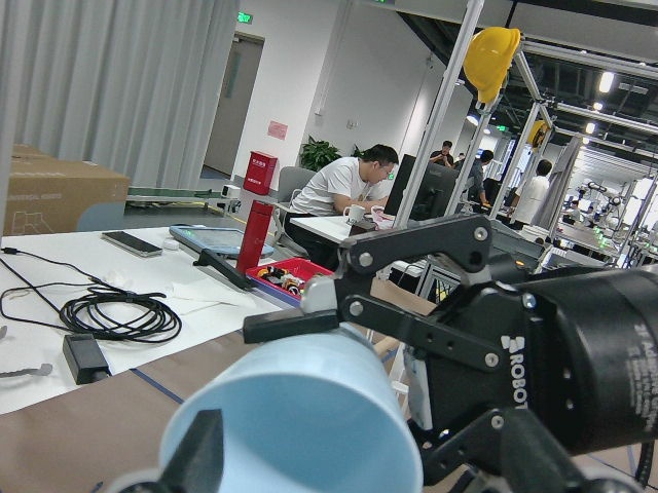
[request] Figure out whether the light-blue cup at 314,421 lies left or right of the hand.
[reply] left
